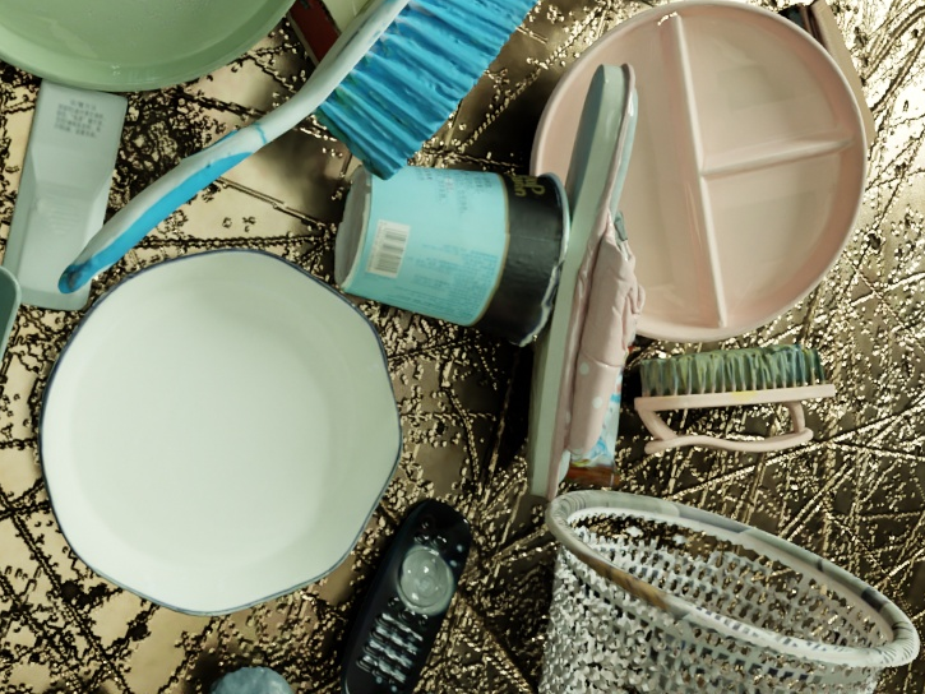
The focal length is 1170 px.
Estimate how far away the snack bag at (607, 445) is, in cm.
78.9
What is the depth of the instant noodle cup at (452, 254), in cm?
71.0
